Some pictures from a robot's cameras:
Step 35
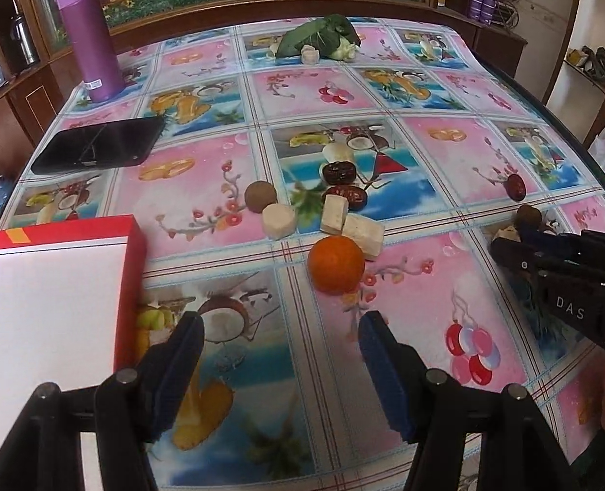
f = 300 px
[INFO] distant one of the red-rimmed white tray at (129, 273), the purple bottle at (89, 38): purple bottle
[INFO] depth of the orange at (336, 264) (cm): 16.2
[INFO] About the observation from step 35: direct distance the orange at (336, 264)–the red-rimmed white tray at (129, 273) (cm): 12.2
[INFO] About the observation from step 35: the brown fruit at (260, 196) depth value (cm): 20.4
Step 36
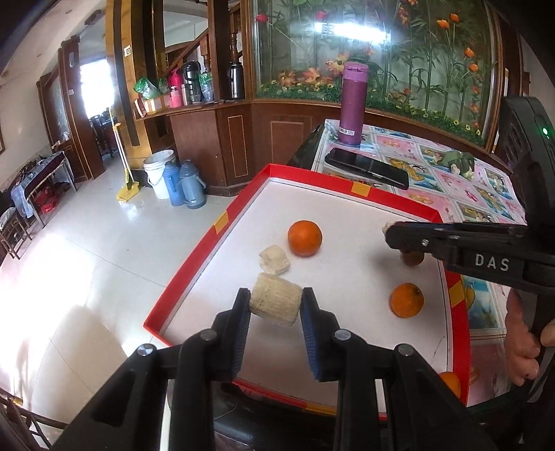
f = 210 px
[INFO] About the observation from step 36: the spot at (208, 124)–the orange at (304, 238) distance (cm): 139.9
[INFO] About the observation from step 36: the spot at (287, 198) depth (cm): 27.8
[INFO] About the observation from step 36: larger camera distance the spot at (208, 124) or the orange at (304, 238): spot at (208, 124)
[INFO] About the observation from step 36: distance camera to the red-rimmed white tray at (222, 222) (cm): 21.2
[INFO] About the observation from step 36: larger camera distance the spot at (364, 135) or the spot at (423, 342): spot at (364, 135)
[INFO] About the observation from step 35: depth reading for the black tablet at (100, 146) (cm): 25.1
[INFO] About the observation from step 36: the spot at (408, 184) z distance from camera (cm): 33.1
